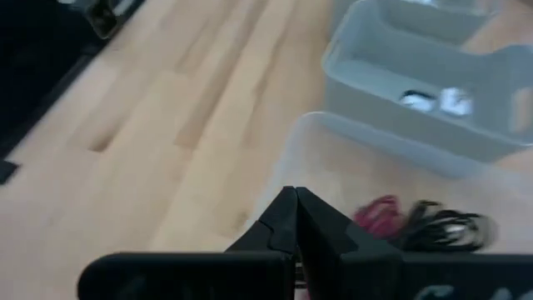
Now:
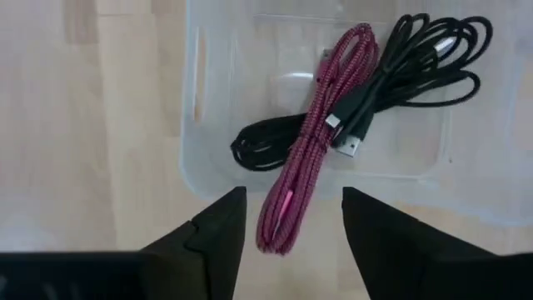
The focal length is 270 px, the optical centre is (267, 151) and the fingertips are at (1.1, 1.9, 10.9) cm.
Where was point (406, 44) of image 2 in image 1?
[422, 220]
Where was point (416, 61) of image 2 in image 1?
[430, 238]
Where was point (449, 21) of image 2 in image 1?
[453, 213]
